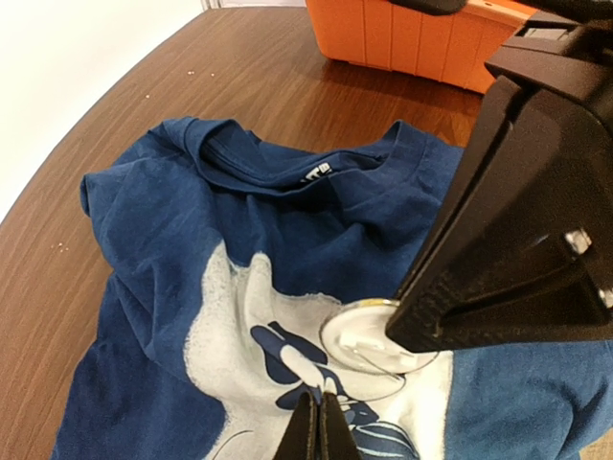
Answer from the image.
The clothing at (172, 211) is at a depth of 182 mm.
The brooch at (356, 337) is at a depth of 104 mm.
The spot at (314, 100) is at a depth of 282 mm.
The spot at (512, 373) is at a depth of 139 mm.
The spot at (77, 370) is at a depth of 161 mm.
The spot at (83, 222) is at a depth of 235 mm.
